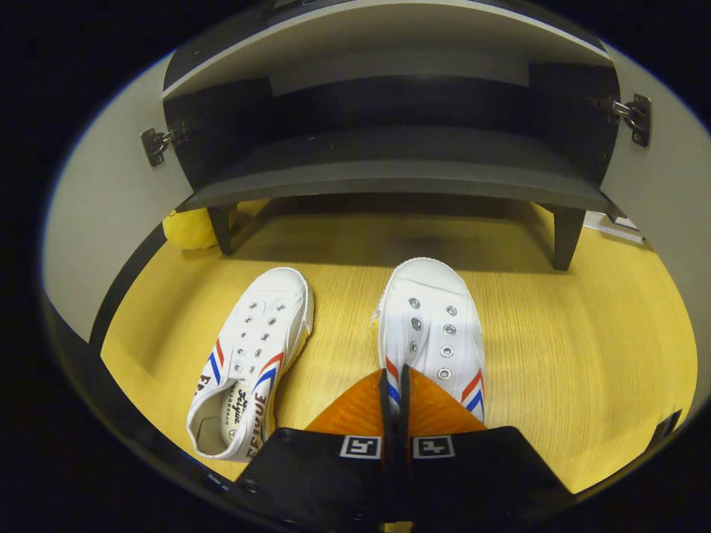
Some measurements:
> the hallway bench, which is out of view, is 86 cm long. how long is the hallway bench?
86 cm long
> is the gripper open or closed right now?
it looks closed, with the two orange fingers pretty much together.
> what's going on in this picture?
a gripper with orange fingers is reaching toward a pair of white sneakers with red and blue stripes on a wood-look floor, in front of a dark cabinet with its doors open.
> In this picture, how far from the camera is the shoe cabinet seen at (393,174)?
17 cm
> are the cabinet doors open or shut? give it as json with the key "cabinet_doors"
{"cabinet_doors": "open"}
